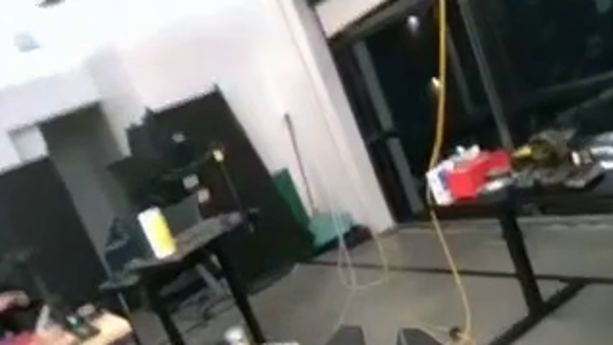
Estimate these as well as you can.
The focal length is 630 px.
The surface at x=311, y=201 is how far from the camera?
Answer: 4.96m.
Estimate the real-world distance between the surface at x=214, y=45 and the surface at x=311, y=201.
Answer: 1.37m.
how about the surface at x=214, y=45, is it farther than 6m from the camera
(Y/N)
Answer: N.
